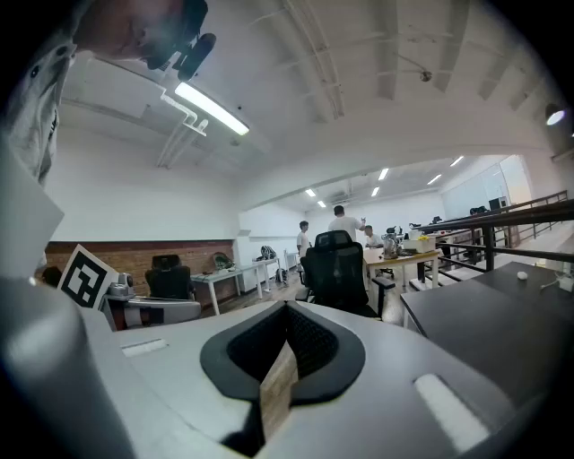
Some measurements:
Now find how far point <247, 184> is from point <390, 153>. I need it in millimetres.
Approximately 3144 mm.

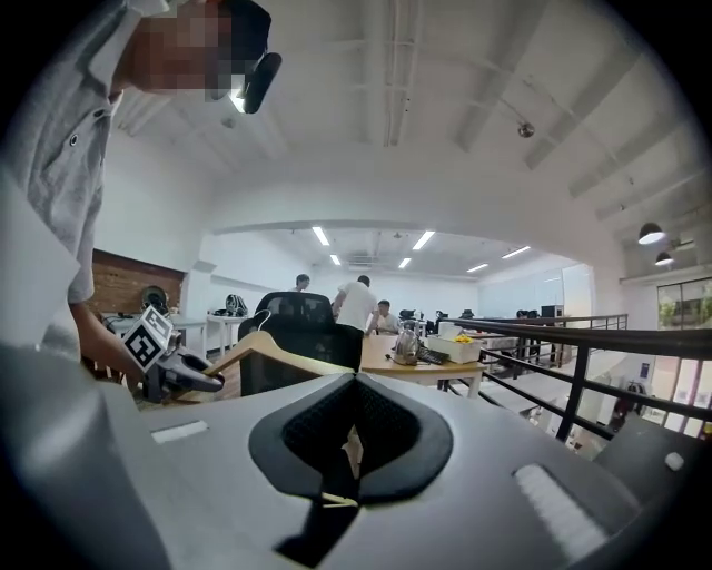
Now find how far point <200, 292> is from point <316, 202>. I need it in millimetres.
Approximately 2351 mm.

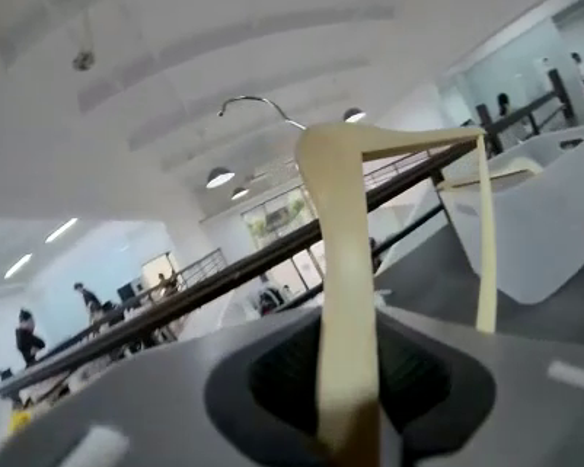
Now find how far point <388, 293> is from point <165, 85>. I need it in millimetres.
Approximately 3995 mm.

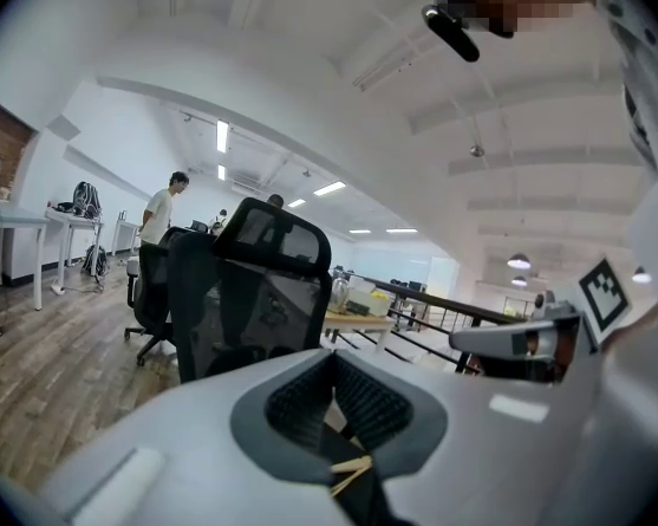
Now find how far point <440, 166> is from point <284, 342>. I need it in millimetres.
Approximately 4139 mm.

